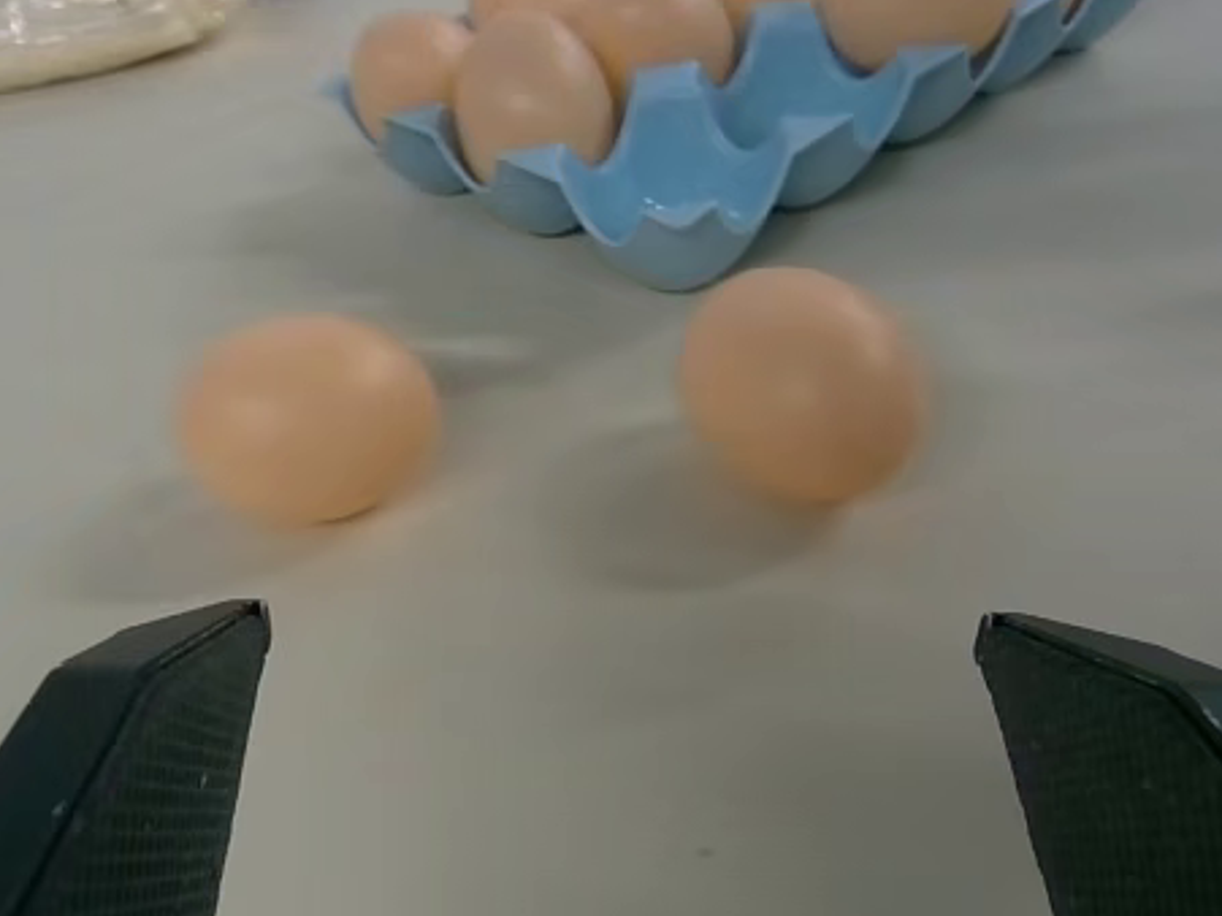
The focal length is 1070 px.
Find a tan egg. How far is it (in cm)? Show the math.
Pixel: (800, 380)
Edges: (711, 293), (893, 475)
Size in pixels = √((893 - 711)² + (475 - 293)²) = 257 px
True size ≈ 4.6 cm
Depth = focal length · true size / size in pixels = 1070 · 4.6 / 257 = 19.2 cm
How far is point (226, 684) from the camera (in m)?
0.091
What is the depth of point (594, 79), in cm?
26.5
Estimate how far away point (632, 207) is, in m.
0.262
